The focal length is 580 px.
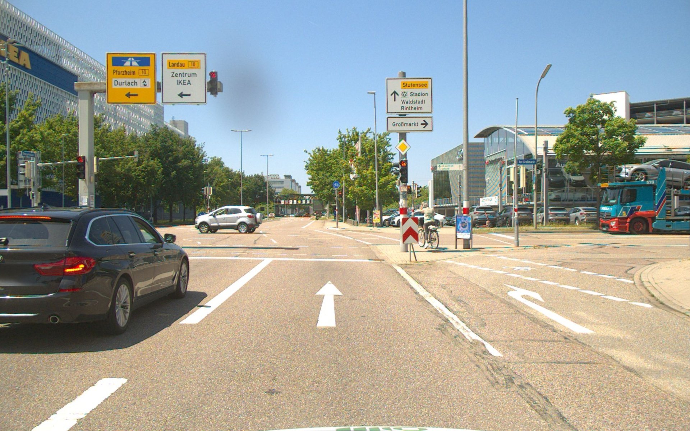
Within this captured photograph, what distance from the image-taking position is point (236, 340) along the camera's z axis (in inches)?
270

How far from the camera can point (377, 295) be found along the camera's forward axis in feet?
35.0

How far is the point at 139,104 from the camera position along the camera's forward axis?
2119 centimetres

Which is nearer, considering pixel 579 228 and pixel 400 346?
pixel 400 346

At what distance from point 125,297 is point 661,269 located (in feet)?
46.0

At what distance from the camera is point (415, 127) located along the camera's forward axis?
2113 cm

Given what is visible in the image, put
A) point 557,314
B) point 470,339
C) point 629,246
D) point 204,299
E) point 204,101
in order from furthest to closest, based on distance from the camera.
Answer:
1. point 629,246
2. point 204,101
3. point 204,299
4. point 557,314
5. point 470,339

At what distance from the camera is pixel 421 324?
809 centimetres

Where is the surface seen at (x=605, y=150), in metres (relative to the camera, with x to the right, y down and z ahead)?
(15.55, -3.59, 35.40)

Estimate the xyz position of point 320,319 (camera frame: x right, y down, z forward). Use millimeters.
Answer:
(-428, 1442, 8143)

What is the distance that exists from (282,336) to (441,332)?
206 centimetres

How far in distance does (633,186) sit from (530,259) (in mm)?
17722

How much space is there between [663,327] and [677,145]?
2291 inches

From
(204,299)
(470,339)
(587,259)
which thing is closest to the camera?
(470,339)

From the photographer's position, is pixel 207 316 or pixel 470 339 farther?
pixel 207 316

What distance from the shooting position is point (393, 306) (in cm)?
944

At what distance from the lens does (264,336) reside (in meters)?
7.15

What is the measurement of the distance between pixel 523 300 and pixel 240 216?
89.9 feet

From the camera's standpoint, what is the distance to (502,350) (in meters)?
6.62

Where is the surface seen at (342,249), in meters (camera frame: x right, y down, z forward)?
(-0.32, 1.37, 22.38)

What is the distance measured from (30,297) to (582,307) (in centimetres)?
820

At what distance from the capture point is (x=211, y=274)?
13.6 m

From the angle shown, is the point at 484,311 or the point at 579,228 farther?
the point at 579,228
